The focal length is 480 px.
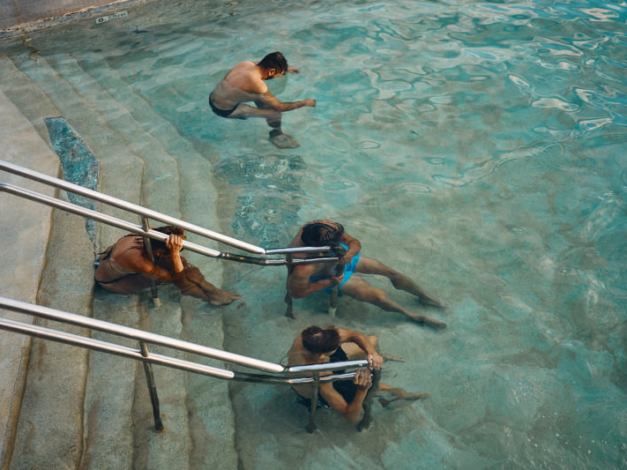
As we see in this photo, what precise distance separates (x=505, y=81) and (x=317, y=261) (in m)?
5.51

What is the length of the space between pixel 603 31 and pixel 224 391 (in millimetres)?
9733

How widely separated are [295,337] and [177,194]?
2.38 metres

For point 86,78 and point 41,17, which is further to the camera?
point 41,17

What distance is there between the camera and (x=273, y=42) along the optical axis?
8.84 metres

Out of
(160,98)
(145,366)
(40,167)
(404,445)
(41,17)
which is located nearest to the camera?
(145,366)

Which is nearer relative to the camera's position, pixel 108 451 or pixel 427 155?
pixel 108 451

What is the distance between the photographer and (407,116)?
280 inches

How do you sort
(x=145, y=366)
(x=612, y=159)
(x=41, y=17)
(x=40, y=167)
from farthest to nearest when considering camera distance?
(x=41, y=17) > (x=612, y=159) > (x=40, y=167) > (x=145, y=366)

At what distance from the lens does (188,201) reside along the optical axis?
18.3 ft

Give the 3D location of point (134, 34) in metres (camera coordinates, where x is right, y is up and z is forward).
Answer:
(-3.43, 3.84, 9.27)

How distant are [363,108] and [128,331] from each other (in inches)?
223

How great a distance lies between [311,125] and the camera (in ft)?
23.0

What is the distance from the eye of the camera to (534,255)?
5.16 metres

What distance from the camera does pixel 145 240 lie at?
12.3 feet

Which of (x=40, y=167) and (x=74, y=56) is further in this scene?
(x=74, y=56)

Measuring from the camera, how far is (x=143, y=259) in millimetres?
3878

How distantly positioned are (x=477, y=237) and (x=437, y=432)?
2.39 metres

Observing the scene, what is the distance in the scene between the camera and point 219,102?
22.4ft

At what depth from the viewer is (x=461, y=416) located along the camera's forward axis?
3.84m

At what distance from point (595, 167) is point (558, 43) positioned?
3.81 meters

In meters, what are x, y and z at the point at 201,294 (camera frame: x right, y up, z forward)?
(-1.01, -0.54, 4.37)

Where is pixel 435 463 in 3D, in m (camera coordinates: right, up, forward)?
(0.90, -1.68, 3.52)
